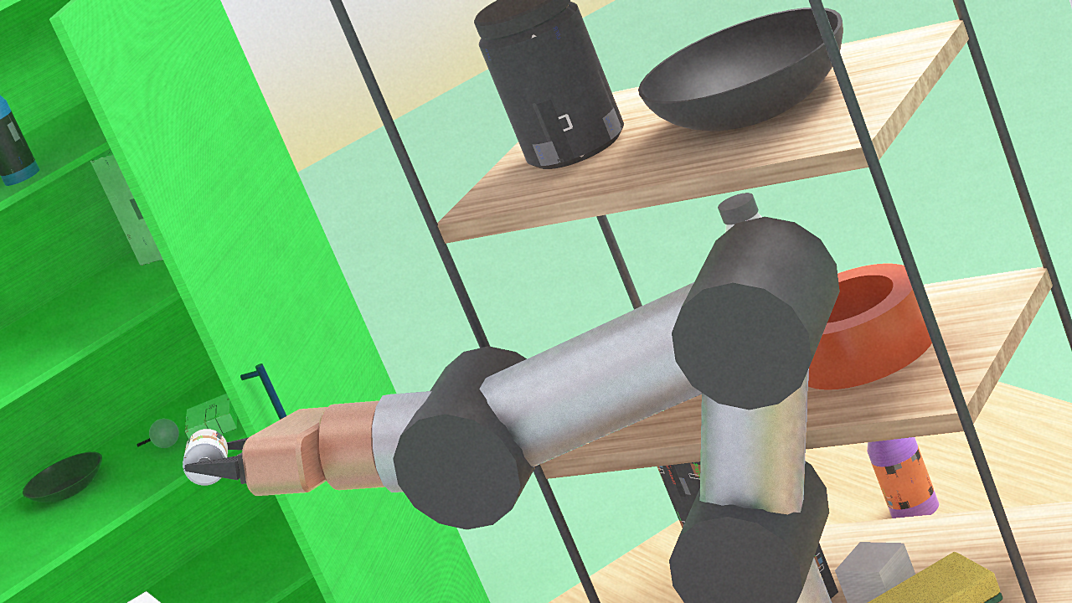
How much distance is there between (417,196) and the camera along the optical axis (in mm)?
1939

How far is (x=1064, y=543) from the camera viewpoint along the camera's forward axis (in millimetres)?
2037

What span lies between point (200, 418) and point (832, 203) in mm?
1691

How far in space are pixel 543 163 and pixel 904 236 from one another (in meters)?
0.324

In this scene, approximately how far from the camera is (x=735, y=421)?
5.807ft

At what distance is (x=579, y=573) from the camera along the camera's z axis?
2058 mm

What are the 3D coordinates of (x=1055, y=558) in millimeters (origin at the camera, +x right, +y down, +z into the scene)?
(415, 205, 2022)

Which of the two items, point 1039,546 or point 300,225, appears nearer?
point 1039,546

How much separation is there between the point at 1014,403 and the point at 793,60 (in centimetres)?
53.2

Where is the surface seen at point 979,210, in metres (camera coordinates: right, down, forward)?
(0.806, -0.165, 4.602)

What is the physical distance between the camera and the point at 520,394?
72.04 inches

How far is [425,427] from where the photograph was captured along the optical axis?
1.838 metres

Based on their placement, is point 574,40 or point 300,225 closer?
point 574,40

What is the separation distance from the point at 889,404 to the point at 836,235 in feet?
9.505

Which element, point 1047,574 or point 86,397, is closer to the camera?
point 1047,574

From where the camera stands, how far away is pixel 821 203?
493.7 cm

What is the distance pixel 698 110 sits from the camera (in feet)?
6.050
